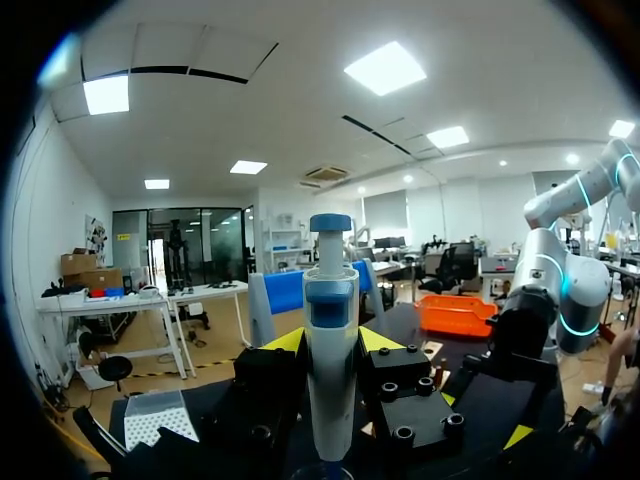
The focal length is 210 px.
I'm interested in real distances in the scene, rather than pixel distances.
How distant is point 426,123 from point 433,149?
0.972m

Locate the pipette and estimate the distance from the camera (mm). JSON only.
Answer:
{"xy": [330, 371], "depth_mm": 80}

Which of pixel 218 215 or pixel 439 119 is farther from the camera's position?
pixel 218 215

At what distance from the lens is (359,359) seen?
8.5 cm

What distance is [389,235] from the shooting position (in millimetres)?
5874

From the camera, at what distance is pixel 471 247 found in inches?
115.04

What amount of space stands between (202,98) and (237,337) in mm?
2762

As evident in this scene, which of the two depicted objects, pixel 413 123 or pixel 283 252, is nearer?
pixel 413 123

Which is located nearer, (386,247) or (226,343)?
(226,343)

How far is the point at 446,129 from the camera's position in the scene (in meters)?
2.356

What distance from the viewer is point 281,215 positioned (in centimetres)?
497.0

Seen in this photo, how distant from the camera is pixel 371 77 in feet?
4.748

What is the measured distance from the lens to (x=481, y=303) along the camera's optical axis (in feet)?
1.999

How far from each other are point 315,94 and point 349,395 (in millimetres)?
2407

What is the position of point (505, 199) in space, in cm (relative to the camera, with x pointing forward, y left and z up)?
(357.7, -403.8, 118.3)

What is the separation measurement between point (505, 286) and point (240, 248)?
6.476 meters

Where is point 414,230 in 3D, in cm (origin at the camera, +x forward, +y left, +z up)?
(548.7, -228.7, 54.8)

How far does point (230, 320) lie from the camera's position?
2886mm
